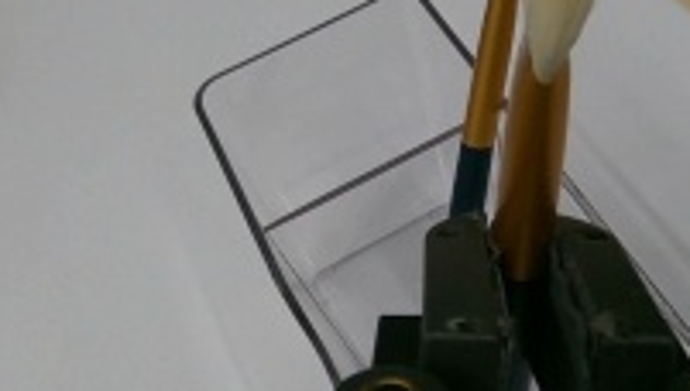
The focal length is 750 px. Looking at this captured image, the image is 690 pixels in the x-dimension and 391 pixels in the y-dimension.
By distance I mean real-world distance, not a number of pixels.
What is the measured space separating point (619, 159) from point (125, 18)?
0.240 metres

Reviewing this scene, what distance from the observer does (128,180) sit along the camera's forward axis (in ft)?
1.037

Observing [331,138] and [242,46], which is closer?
[331,138]

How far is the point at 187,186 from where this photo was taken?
306mm

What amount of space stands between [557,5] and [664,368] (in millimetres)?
40

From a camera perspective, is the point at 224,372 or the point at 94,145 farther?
the point at 94,145

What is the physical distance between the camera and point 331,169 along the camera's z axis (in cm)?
20.8

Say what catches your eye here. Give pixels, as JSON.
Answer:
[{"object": "holder", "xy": [279, 221]}]

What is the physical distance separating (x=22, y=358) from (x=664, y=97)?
25.6cm

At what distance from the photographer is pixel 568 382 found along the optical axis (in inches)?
3.13

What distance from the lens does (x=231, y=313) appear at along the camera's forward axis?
0.269 m

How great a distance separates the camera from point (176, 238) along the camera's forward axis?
0.962ft

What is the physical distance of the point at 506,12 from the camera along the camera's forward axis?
14.0 centimetres

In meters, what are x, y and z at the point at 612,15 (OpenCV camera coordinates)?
(0.112, -0.075, 0.302)

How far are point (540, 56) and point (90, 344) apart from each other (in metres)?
0.234

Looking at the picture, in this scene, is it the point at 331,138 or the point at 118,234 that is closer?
the point at 331,138

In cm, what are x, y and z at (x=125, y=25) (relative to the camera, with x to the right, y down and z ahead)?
(-10.2, -8.0, 36.9)

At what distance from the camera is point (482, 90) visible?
0.156 meters
